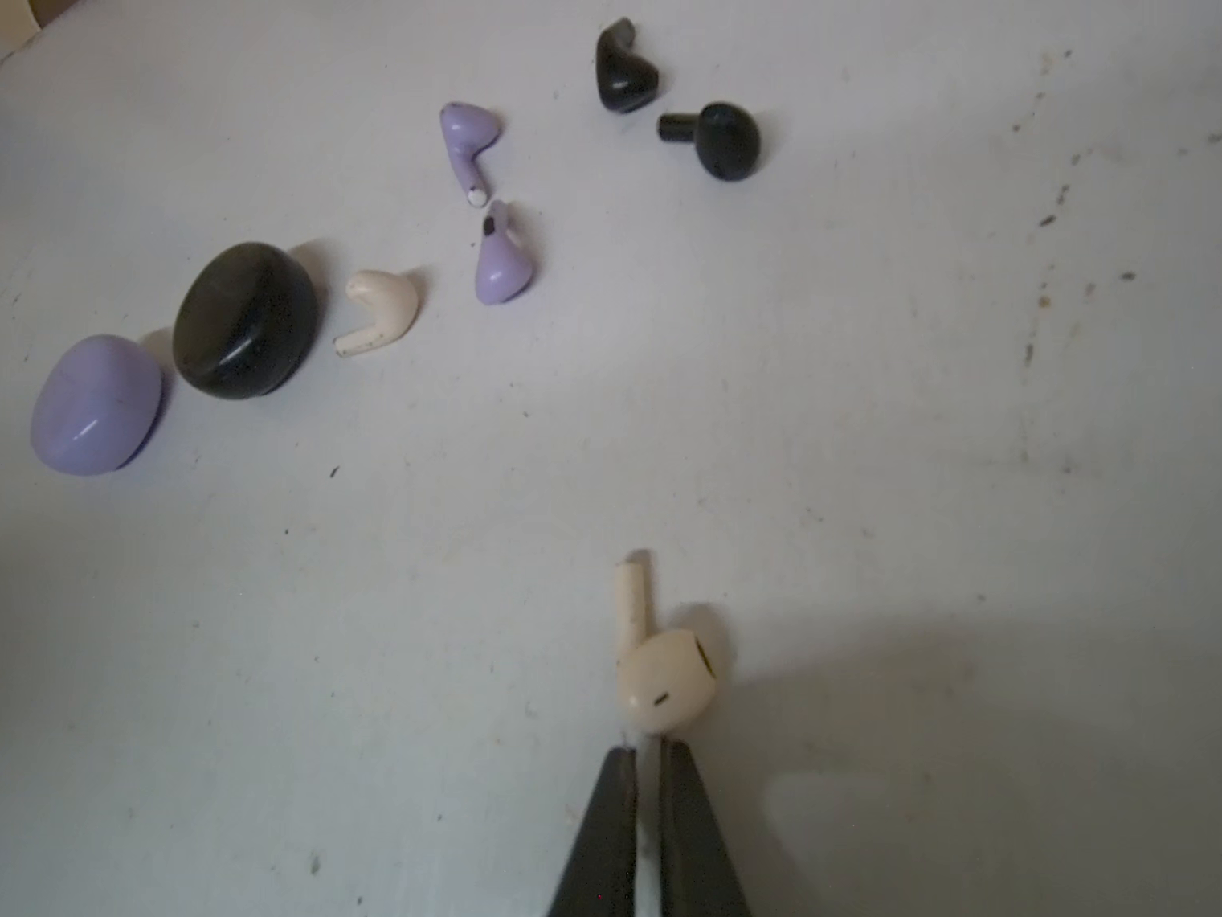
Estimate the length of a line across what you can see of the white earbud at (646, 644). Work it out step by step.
Physical size: about 2.9 cm
Endpoints: (615, 575), (683, 723)
Apparent size = sqrt((683 - 615)^2 + (723 - 575)^2) = 163 px
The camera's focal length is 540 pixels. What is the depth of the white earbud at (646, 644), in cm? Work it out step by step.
Depth = focal length * physical size / apparent size = 540 * 2.9 / 163 = 9.6 cm
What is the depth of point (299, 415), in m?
0.168
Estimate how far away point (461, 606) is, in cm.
12.5
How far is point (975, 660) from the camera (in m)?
0.087
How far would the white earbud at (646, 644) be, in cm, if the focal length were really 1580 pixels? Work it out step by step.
Depth = focal length * physical size / apparent size = 1580 * 2.9 / 163 = 28.1 cm
